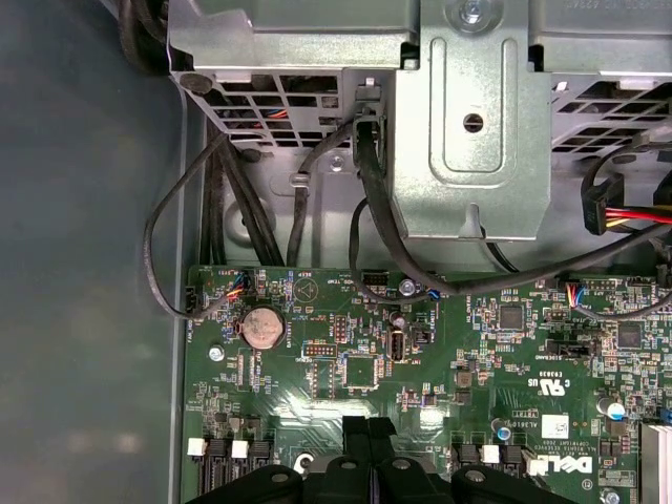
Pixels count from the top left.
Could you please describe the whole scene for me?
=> The photo looks down into an open computer chassis with a green Dell circuit board covered in small components. Silver metal housings with grid-like openings sit above the board, and dark cables run between them. A black gripper reaches in from the bottom edge, and a plain grey-blue surface fills the left side.
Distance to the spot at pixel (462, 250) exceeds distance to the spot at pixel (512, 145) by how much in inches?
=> ~3.7 inches
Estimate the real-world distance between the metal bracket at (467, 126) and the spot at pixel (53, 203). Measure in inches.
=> ~4.9 inches
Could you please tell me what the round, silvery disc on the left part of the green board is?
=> It is a coin cell battery seated on the circuit board.
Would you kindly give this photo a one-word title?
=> Motherboard
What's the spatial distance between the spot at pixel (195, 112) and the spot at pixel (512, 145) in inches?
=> ~6.1 inches
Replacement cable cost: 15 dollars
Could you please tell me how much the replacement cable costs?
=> 15 dollars
